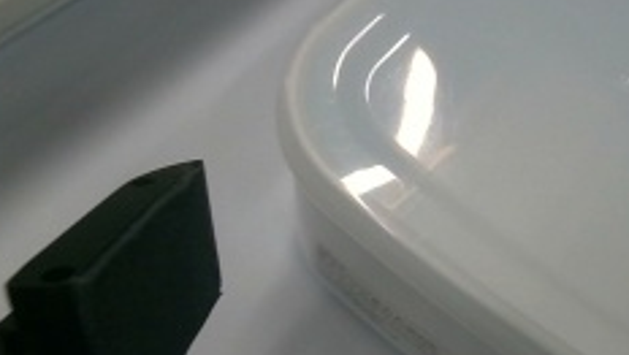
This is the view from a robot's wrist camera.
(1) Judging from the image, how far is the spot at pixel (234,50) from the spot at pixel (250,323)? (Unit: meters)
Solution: Roughly 0.092 m.
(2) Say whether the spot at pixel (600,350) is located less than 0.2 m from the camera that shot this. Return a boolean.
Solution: true
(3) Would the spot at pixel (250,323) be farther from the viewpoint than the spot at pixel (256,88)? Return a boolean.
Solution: false
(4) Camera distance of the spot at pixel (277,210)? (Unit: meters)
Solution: The spot at pixel (277,210) sits about 0.172 m away.
